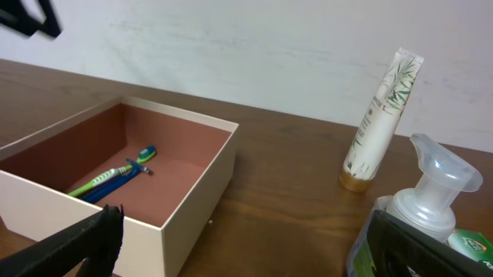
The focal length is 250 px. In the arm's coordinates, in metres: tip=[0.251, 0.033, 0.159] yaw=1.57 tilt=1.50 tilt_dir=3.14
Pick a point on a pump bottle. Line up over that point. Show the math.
Pump bottle: pixel (431, 191)
Where the gripper would land: below the picture
Offset right in the picture ≈ 0.137 m
Offset up in the picture ≈ 0.071 m
Picture right, in the arm's axes = (cos(yaw), sin(yaw)) = (cos(1.57), sin(1.57)) = (0.001, 1.000)
Picture up, in the arm's axes = (-sin(yaw), cos(yaw)) = (-1.000, 0.001)
Move = offset right × picture right + offset up × picture up = 0.137 × (0.001, 1.000) + 0.071 × (-1.000, 0.001) = (-0.071, 0.137) m
Goal = tip + move = (0.251, 0.033) + (-0.071, 0.137) = (0.180, 0.170) m
Distance to move = √((-0.071)² + 0.137²) = 0.154 m
Lined up to begin with (within 0.02 m)? 0.154 ≥ 0.02, so no
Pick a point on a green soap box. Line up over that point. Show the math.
Green soap box: pixel (471, 248)
Where the gripper would land: below the picture
Offset right in the picture ≈ 0.274 m
Offset up in the picture ≈ 0.126 m
Picture right, in the arm's axes = (cos(yaw), sin(yaw)) = (cos(1.57), sin(1.57)) = (0.001, 1.000)
Picture up, in the arm's axes = (-sin(yaw), cos(yaw)) = (-1.000, 0.001)
Move = offset right × picture right + offset up × picture up = 0.274 × (0.001, 1.000) + 0.126 × (-1.000, 0.001) = (-0.126, 0.274) m
Goal = tip + move = (0.251, 0.033) + (-0.126, 0.274) = (0.125, 0.307) m
Distance to move = √((-0.126)² + 0.274²) = 0.302 m
Lined up to begin with (within 0.02 m)? 0.302 ≥ 0.02, so no
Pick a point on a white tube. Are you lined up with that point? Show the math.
White tube: pixel (383, 122)
Where the gripper would land: below the picture
Offset right in the picture ≈ 0.182 m
Offset up in the picture ≈ 0.225 m
Picture right, in the arm's axes = (cos(yaw), sin(yaw)) = (cos(1.57), sin(1.57)) = (0.001, 1.000)
Picture up, in the arm's axes = (-sin(yaw), cos(yaw)) = (-1.000, 0.001)
Move = offset right × picture right + offset up × picture up = 0.182 × (0.001, 1.000) + 0.225 × (-1.000, 0.001) = (-0.225, 0.182) m
Goal = tip + move = (0.251, 0.033) + (-0.225, 0.182) = (0.026, 0.215) m
Distance to move = √((-0.225)² + 0.182²) = 0.289 m
Lined up (within 0.02 m)? 0.289 ≥ 0.02, so no
